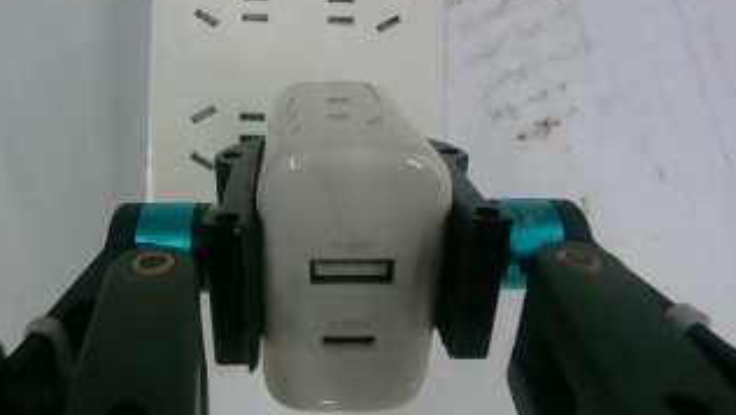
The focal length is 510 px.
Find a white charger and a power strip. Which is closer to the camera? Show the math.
White charger: pixel (352, 178), depth ~ 8.4 cm
Power strip: pixel (289, 5), depth ~ 14.9 cm
Depths: 8.4 < 14.9
Closer to the camera: white charger
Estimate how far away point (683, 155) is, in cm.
18.2
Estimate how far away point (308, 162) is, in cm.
8.4
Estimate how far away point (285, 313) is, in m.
0.09
